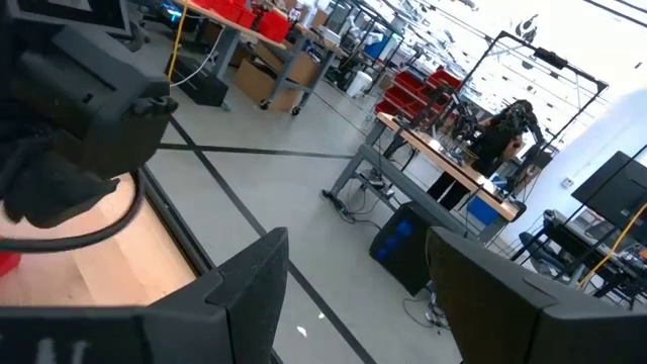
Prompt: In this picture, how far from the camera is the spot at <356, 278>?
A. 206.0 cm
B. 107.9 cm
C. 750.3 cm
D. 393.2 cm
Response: A.

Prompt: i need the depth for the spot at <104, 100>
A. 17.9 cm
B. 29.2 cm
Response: A.

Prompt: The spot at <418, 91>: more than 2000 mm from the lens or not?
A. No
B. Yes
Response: B.

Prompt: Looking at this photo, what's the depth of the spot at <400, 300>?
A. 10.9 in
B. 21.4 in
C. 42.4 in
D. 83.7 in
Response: D.

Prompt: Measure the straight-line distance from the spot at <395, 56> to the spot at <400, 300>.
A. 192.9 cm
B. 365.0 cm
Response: B.

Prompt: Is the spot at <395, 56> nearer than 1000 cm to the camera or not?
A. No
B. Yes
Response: B.

